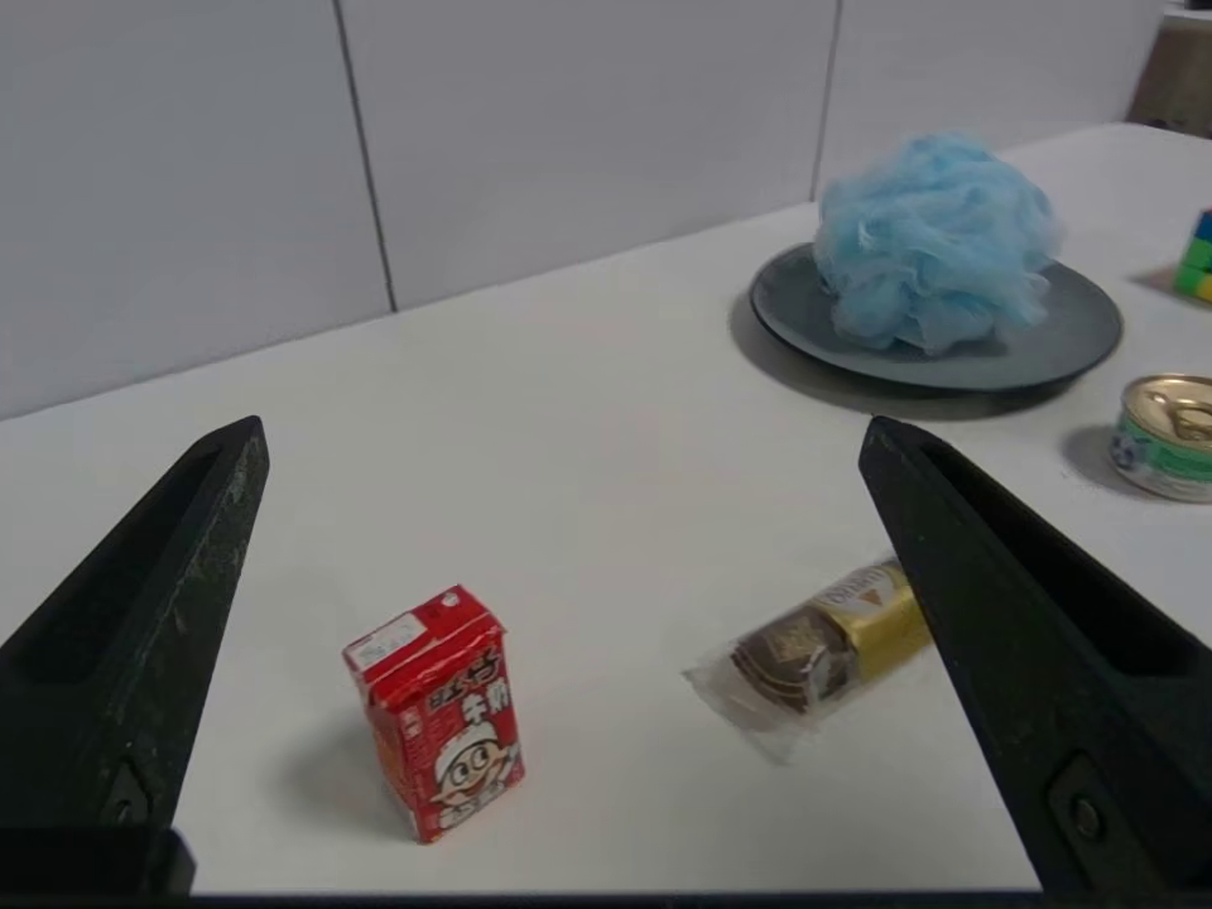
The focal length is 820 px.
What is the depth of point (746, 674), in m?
0.326
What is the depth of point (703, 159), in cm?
68.0
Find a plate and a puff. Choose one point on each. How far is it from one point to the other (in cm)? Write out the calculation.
Plate: at (1071, 333), depth: about 50.7 cm
Puff: at (933, 239), depth: about 46.7 cm
Gap across the image: about 11.9 cm
Depth gap = 50.7 - 46.7 = 4.0 cm
Straight-line distance = sqrt(gap across the image^2 + depth gap^2) = sqrt(11.9^2 + 4.0^2) = 12.6 cm
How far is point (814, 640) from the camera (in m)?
0.318
